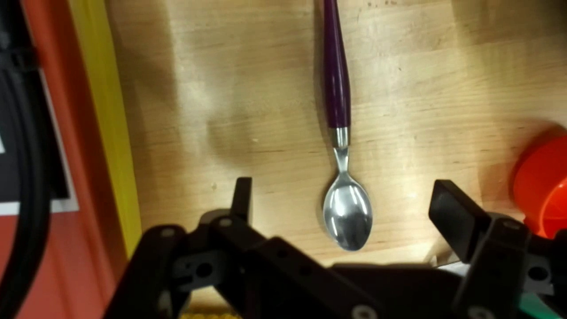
If I'm looking through this camera, how far away is the red cup near (542, 190) (m)? Return JSON. Answer: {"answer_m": 0.194}
how far away is point (458, 277) from the camera in this shot
Give it in m. Return JSON. Answer: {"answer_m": 0.092}
farther from camera: the red lid near (92, 132) or the silver spoon near (339, 119)? Return JSON. Answer: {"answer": "silver spoon"}
Say the depth of point (391, 270). Give it in m. Return JSON. Answer: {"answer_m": 0.095}
